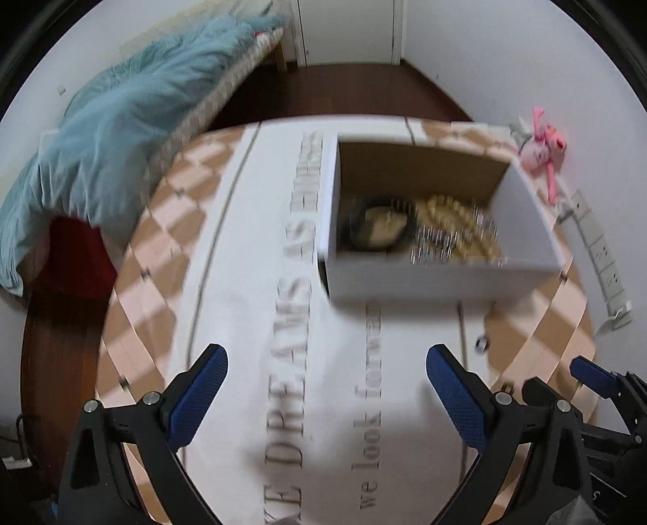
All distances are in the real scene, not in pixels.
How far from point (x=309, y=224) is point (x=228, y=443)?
The segment joining point (x=228, y=443) and point (x=309, y=224) has a length of 8.1 in.

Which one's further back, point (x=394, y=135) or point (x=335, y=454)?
Between point (x=335, y=454) and point (x=394, y=135), the one that lies farther from the camera is point (x=394, y=135).

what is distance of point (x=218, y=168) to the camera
Point (x=218, y=168) is at a depth of 11.3 in.

